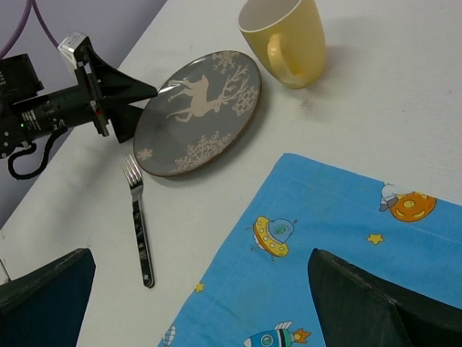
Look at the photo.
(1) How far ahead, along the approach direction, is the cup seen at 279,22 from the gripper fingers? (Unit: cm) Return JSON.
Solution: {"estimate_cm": 29.2}
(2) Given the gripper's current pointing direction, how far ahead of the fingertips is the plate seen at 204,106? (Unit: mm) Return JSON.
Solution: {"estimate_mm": 368}
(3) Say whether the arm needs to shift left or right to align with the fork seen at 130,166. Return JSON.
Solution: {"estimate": "left"}
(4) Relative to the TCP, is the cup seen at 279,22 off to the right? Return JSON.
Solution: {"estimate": true}
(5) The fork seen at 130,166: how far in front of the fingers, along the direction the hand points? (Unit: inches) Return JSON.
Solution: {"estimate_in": 13.1}
